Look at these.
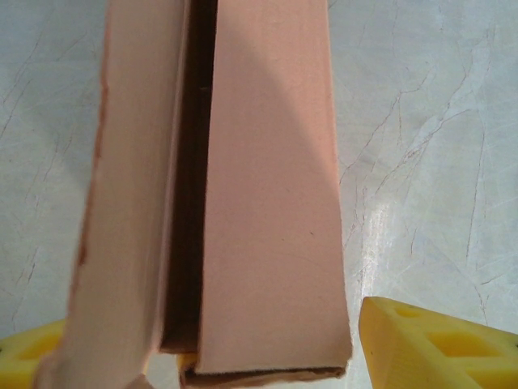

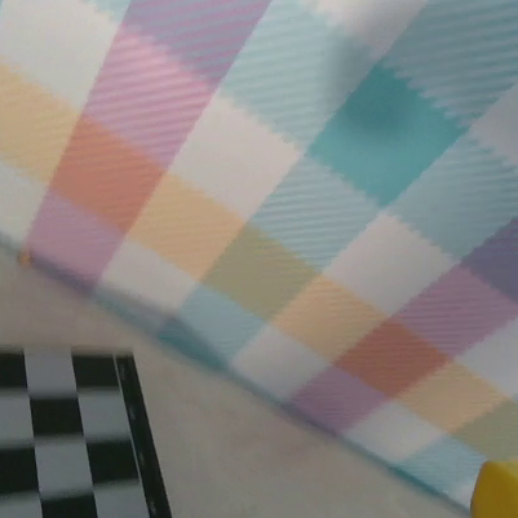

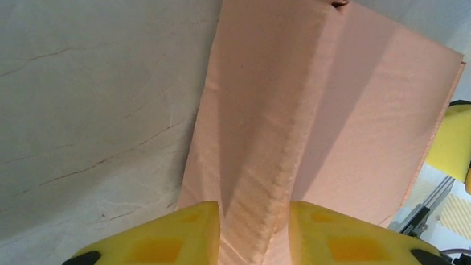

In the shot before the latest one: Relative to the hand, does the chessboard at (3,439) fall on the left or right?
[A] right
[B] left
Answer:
B
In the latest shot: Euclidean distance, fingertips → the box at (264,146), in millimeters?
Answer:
22mm
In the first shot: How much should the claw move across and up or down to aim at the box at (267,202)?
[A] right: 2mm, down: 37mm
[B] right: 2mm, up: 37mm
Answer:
B
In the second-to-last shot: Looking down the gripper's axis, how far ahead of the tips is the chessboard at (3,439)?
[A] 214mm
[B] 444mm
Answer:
A
